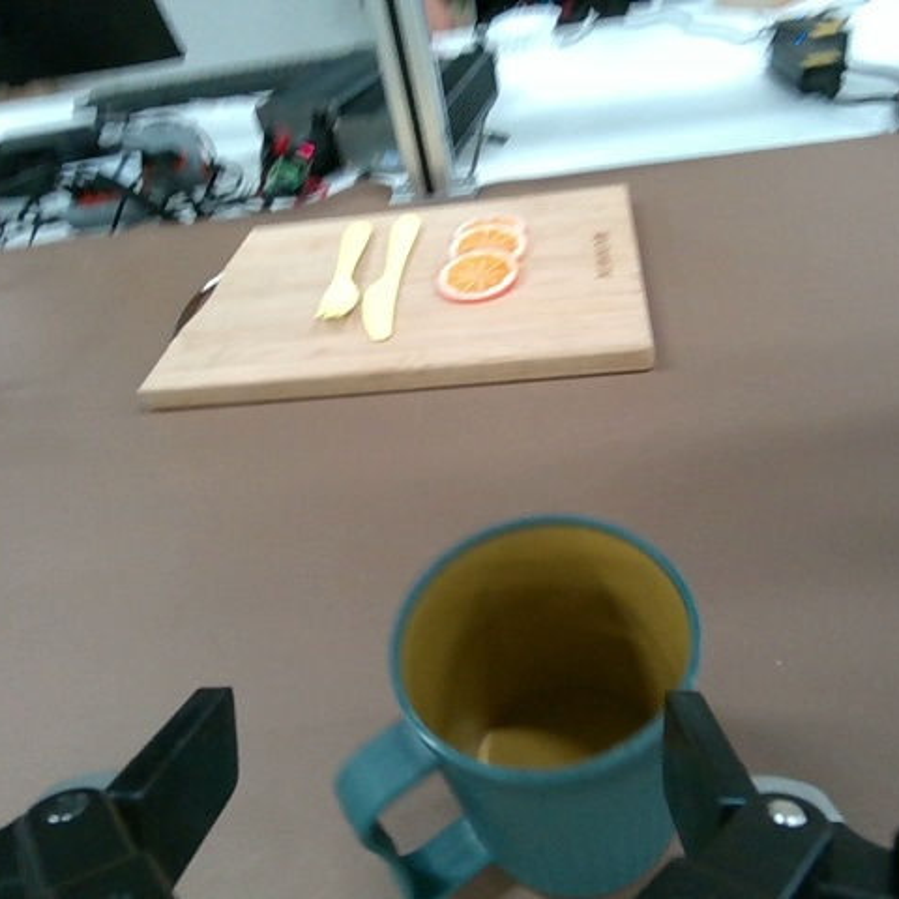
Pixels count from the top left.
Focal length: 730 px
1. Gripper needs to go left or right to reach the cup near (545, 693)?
Right
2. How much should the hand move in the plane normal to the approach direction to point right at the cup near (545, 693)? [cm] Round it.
Right by 3 cm / down by 4 cm
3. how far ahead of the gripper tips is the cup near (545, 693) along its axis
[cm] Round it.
10 cm
